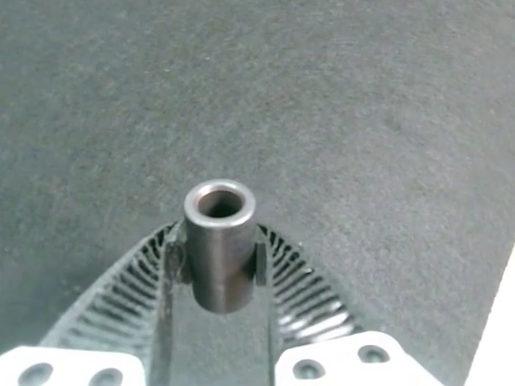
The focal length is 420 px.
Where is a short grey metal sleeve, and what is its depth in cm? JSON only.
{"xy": [220, 265], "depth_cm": 11.5}
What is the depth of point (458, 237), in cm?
20.7
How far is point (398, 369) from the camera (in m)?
0.074
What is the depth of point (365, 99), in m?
0.220
